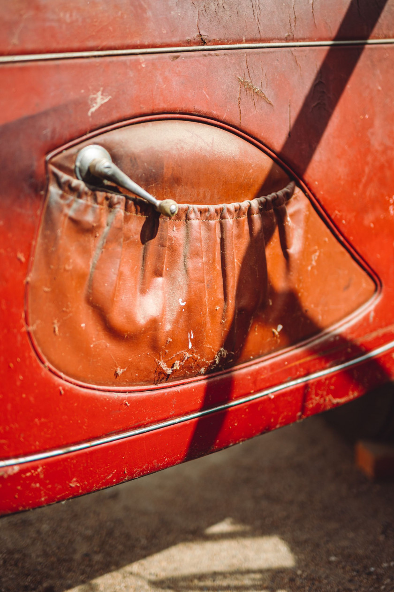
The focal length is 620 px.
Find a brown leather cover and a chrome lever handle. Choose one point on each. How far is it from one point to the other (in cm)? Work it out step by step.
Brown leather cover: at (182, 262), depth ≈ 76.8 cm
Chrome lever handle: at (113, 173), depth ≈ 69.7 cm
Difference across the image ≈ 12.3 cm
Depth difference = 76.8 - 69.7 = 7.1 cm
Total distance = √(difference across the image² + depth difference²) = √(12.3² + 7.1²) = 14.2 cm
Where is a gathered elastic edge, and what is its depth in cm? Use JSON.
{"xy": [182, 211], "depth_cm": 75.7}
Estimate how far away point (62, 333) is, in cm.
72.4
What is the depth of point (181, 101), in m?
0.74
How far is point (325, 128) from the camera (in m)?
0.83
